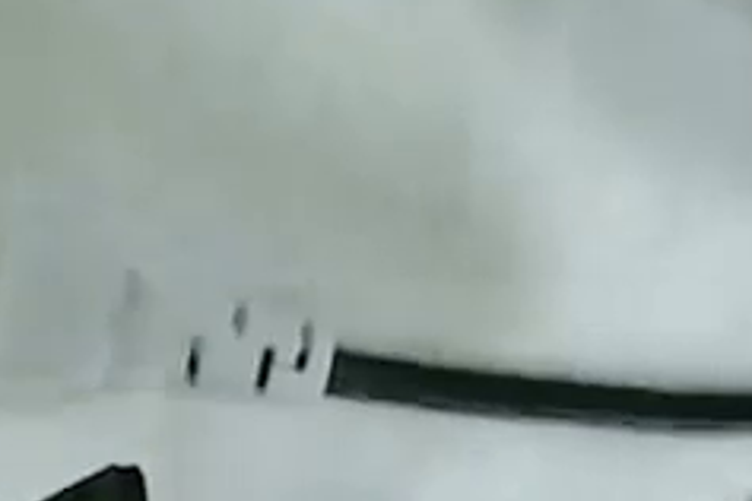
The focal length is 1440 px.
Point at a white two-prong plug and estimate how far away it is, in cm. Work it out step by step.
Location: (84, 302)
Endpoints: (76, 192), (84, 395)
Apparent size = sqrt((84 - 76)^2 + (395 - 192)^2) = 203 px
Actual size ≈ 2.2 cm
Distance = focal length * actual size / apparent size = 1440 * 2.2 / 203 = 15.6 cm
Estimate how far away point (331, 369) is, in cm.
15.3
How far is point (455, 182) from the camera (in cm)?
15.0
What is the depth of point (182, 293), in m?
0.153
